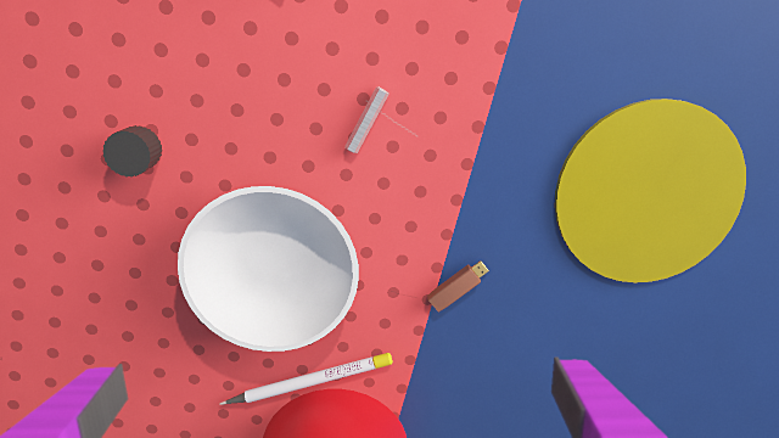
Would a 400 mm advance of the TCP along its approach vector fall short of the driver bit at pixel (366,119)? Yes or no?
Answer:
no
how far is the cap at pixel (132,151) in front of gripper along the direction its pointing
Answer:
184 mm
Relative distance to fingertips: is the plug at pixel (457,286) or the coaster at pixel (650,190) closer?
Answer:
the plug
